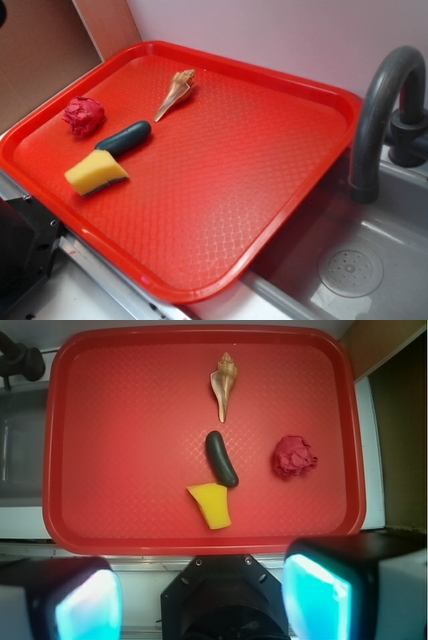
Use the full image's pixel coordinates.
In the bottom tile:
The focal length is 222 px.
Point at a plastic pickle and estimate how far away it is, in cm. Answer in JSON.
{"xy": [221, 458], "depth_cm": 26.0}
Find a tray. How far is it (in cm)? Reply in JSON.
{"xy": [134, 453], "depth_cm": 28.1}
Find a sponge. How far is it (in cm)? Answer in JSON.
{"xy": [212, 504], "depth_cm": 24.9}
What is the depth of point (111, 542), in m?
0.266
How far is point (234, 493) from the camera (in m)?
0.279
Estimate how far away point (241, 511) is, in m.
0.277
